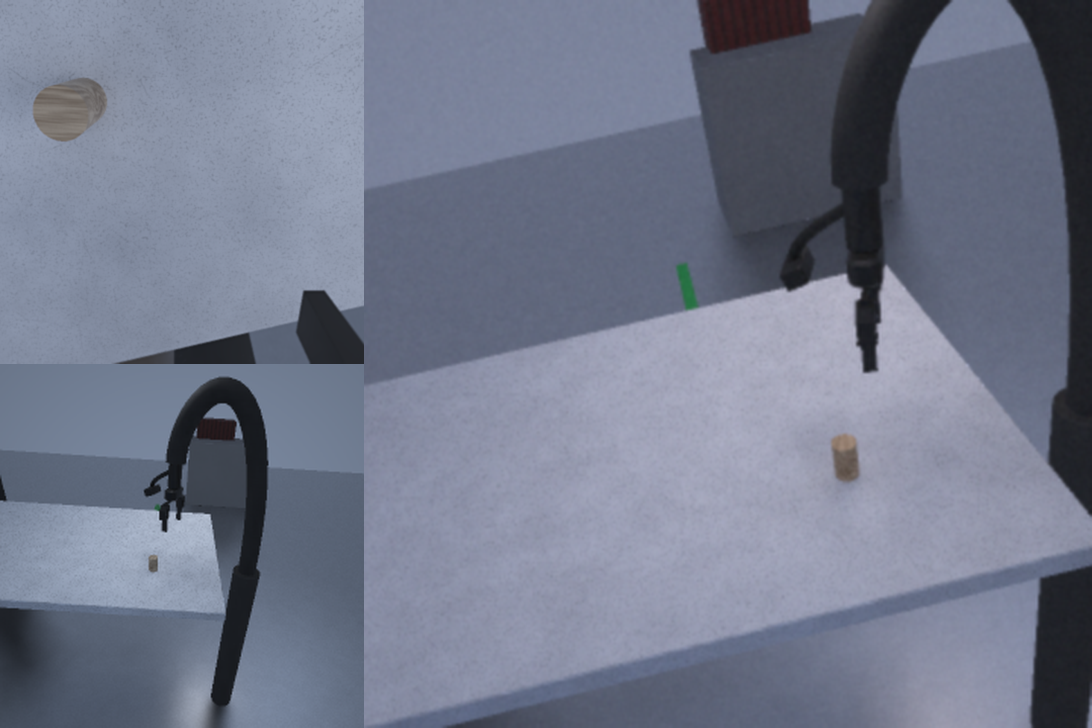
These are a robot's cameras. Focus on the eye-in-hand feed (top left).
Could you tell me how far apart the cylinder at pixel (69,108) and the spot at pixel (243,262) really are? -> Roughly 6.9 in.
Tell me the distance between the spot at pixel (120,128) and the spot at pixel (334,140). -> Roughly 5.7 in.
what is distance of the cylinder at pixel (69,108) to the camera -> Roughly 7.4 in.
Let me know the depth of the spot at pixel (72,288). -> Roughly 11.4 in.
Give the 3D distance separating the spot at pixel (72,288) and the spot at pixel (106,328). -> Roughly 1.9 in.
